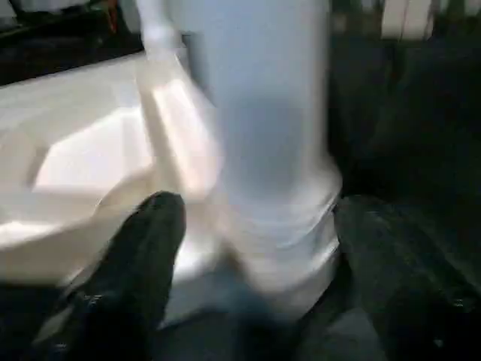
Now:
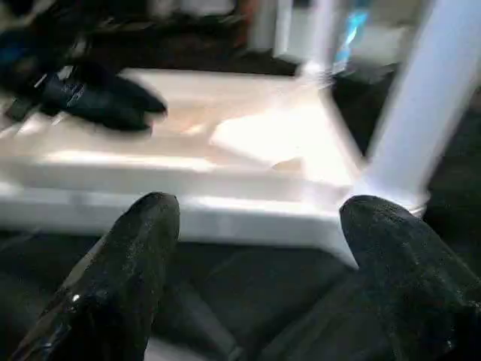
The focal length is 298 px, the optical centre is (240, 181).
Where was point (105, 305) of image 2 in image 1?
on the gripper
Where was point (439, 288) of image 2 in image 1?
on the gripper
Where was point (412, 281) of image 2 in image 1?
on the gripper
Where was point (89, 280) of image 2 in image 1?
on the gripper
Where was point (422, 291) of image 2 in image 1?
on the gripper
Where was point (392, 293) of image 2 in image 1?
on the gripper
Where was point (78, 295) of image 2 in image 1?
on the gripper
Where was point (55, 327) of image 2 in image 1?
on the gripper
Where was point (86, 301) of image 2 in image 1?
on the gripper
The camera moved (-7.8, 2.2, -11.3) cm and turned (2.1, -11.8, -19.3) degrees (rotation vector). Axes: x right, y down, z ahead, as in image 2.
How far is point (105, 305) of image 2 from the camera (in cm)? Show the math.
Same point in image 1: it moves with the camera, so can't triangulate
Estimated depth ≈ 5.9 cm
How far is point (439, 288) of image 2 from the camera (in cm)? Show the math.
Same point in image 1: it moves with the camera, so can't triangulate
Estimated depth ≈ 6.3 cm
